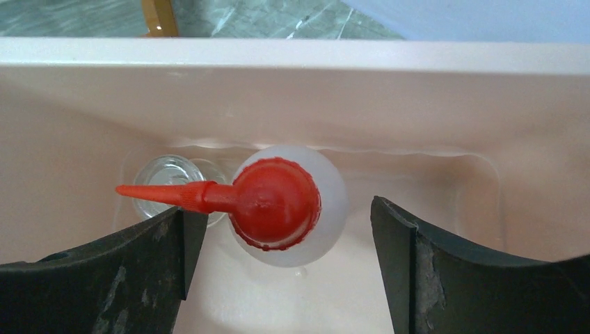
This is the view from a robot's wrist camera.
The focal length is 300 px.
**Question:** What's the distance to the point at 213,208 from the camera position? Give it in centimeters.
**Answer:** 9.7

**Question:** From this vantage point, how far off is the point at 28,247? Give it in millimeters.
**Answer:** 141

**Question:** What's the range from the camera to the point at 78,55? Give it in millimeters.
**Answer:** 109

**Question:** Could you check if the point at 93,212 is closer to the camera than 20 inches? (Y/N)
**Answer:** Y.

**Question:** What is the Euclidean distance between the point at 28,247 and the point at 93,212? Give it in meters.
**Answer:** 0.037

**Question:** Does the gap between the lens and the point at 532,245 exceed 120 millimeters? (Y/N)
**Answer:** Y.

